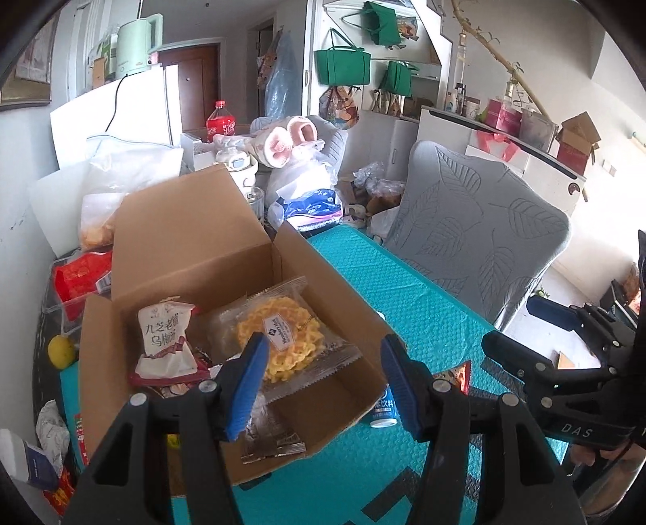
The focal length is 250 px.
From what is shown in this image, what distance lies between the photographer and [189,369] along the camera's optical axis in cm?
20.6

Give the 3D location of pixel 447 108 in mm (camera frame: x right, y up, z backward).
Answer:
(843, 1099, -1232)

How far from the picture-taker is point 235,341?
0.781 feet

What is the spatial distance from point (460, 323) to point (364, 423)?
0.216 metres

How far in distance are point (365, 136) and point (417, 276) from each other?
2043 millimetres

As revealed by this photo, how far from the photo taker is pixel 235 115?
8.688 feet

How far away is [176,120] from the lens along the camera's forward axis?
0.657 m

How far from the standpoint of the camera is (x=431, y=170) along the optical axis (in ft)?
1.739

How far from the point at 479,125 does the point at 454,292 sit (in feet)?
4.095

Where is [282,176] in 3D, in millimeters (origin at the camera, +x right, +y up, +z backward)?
(-85, 205, -494)

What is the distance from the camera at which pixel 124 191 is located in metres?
0.337

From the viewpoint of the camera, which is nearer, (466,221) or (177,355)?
(177,355)

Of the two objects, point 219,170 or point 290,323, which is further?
point 219,170

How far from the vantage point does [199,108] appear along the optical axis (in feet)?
8.784

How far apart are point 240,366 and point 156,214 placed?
0.356m

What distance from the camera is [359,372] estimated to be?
0.222m

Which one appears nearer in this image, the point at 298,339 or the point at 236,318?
the point at 298,339
